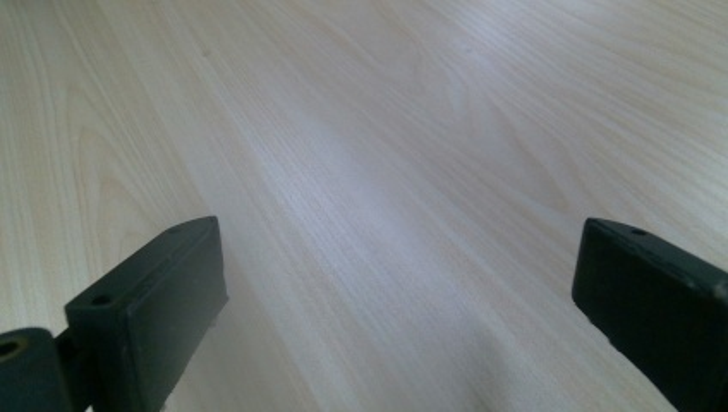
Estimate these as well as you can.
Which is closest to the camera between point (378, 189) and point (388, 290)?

point (388, 290)

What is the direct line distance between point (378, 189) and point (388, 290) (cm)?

4.9

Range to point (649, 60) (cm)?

21.0

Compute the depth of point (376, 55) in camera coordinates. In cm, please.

22.4

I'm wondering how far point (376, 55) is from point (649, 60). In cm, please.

15.5

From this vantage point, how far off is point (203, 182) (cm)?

18.4

